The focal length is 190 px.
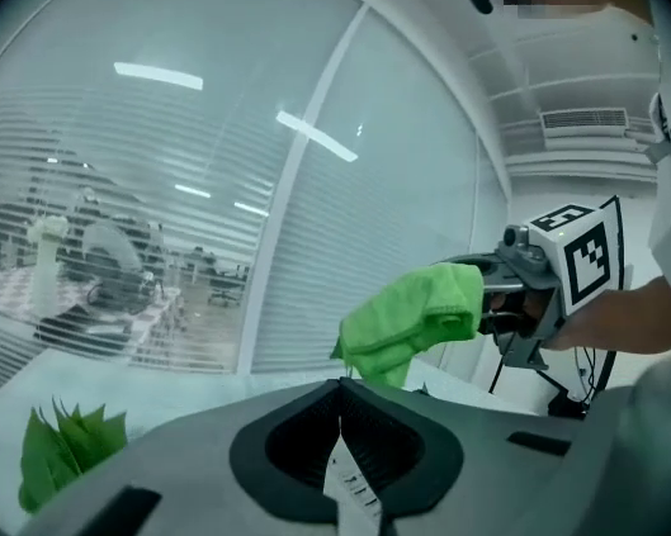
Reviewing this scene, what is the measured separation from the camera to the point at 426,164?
2.402 ft

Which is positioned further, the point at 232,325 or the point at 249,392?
the point at 232,325

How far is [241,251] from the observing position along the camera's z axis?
0.389m

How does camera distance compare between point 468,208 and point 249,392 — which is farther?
point 468,208

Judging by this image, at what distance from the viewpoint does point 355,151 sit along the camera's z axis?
53.5cm

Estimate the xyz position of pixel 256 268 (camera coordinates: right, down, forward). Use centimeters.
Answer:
(-17.0, -0.2, 39.5)

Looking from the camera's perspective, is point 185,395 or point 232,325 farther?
point 232,325

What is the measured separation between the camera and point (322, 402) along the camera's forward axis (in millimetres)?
81

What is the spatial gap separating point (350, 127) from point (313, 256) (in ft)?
1.348

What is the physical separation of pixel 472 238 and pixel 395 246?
0.757m

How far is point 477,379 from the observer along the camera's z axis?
151.5 centimetres

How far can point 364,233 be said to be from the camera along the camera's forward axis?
584 mm

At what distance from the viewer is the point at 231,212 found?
37.2 cm

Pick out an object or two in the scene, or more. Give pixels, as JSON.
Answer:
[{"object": "cloth", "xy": [411, 322]}, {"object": "plant", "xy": [66, 449]}]

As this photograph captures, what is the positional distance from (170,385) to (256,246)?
335mm

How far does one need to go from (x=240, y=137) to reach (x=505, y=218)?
2.326 meters

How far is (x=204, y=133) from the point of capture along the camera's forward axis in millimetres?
320

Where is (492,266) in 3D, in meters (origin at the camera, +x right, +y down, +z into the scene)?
(0.155, -0.004, 0.160)
